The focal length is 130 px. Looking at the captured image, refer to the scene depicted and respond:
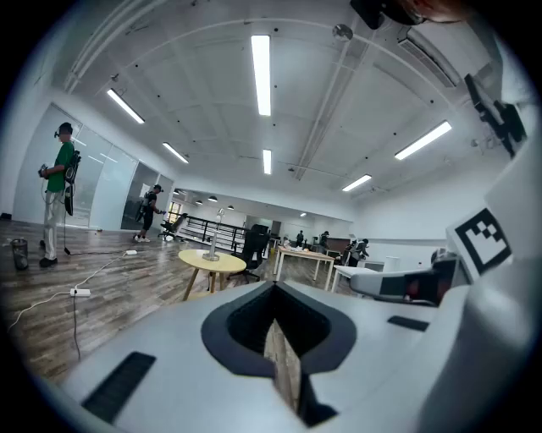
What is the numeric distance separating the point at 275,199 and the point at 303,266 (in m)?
2.89

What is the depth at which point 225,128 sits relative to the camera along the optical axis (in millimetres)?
3341

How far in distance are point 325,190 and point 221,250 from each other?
4836 millimetres

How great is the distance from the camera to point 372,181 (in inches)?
149.02

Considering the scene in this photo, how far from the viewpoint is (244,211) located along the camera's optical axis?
6.38 metres

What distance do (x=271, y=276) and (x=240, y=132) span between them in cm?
420.5

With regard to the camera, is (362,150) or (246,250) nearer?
(246,250)

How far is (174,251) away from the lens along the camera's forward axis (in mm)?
2879

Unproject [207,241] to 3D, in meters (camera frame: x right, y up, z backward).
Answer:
(-2.992, -1.109, -5.347)

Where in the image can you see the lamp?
(216, 238)

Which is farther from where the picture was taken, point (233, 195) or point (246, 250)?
point (233, 195)

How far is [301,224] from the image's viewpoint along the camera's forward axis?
6389mm

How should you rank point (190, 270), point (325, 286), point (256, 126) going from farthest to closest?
point (256, 126), point (325, 286), point (190, 270)

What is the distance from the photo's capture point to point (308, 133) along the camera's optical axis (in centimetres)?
292.1

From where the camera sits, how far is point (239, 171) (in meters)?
5.11

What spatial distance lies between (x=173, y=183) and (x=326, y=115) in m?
6.30

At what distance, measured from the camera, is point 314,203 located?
16.580 ft

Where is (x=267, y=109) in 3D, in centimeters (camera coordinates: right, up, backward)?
(-9.8, 173.4, -169.5)
